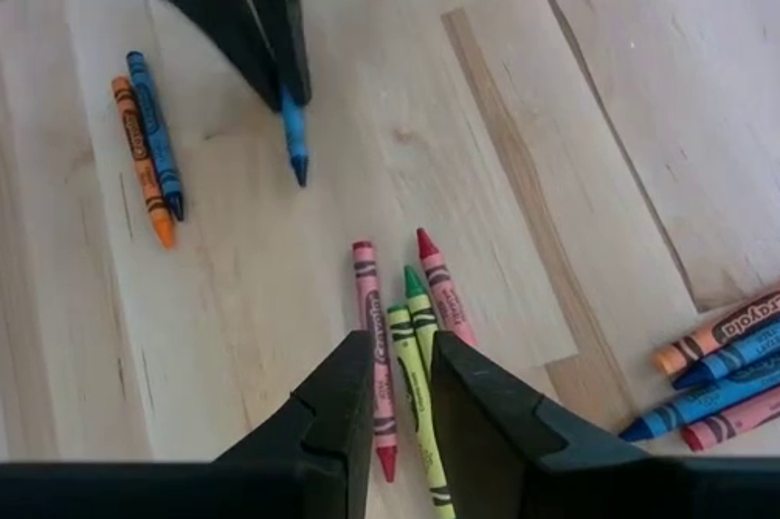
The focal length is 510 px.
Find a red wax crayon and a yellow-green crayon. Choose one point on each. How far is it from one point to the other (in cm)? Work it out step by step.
Red wax crayon: at (363, 253), depth ≈ 20.2 cm
Yellow-green crayon: at (399, 316), depth ≈ 19.3 cm
Offset across the image ≈ 2.8 cm
Depth offset = 20.2 - 19.3 = 0.9 cm
Total distance = √(offset across the image² + depth offset²) = √(2.8² + 0.9²) = 2.9 cm
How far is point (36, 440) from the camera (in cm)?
22.2
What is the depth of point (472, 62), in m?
0.21
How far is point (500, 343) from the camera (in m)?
0.19
